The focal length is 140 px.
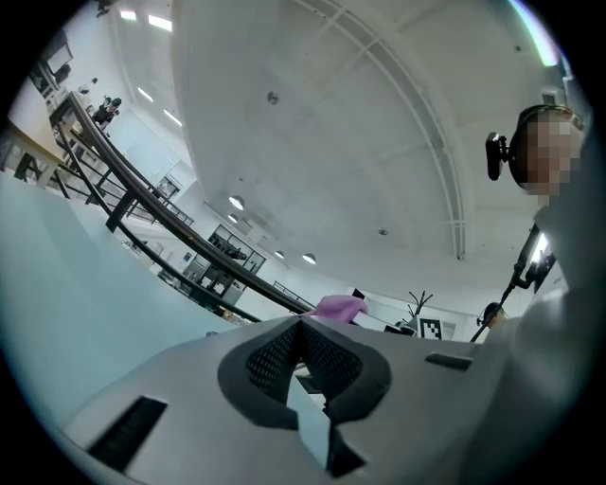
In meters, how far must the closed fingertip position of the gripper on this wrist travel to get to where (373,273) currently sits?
4.267

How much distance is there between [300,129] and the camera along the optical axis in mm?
2341

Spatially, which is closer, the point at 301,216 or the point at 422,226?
the point at 422,226

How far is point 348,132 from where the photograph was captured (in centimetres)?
202.2

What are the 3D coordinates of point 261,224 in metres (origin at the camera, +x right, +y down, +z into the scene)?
(-1.778, -0.707, 6.071)

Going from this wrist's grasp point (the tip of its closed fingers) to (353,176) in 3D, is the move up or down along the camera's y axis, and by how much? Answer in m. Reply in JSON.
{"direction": "up", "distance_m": 1.344}

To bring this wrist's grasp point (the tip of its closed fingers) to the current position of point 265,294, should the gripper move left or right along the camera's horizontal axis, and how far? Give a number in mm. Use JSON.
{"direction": "left", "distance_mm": 240}

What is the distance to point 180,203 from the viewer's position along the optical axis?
384.8 cm

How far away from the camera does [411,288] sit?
2913 mm

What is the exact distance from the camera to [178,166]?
3.522 m

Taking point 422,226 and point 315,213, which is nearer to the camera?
point 422,226

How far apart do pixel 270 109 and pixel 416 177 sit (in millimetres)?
2960

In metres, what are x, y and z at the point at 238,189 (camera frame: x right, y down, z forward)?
(-2.307, -1.835, 4.716)

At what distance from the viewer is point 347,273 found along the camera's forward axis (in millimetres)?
4377

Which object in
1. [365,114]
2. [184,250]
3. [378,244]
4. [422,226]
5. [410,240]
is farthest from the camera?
[184,250]

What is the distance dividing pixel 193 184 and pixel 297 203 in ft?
11.697

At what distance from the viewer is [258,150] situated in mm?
3108

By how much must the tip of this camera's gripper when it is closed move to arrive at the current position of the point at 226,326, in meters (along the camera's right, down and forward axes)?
(-0.377, 0.361, 0.480)

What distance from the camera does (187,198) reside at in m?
4.079

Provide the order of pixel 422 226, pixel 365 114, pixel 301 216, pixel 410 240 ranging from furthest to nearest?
pixel 301 216
pixel 410 240
pixel 422 226
pixel 365 114

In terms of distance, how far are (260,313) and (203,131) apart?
6196mm

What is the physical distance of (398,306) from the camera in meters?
4.119

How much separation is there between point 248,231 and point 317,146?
184.65 inches

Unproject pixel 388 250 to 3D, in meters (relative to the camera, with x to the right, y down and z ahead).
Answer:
(2.377, 0.259, 3.627)

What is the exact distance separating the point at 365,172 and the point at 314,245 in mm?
3218

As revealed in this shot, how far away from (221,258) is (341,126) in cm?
264.1

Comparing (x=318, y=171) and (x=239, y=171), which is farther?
(x=239, y=171)
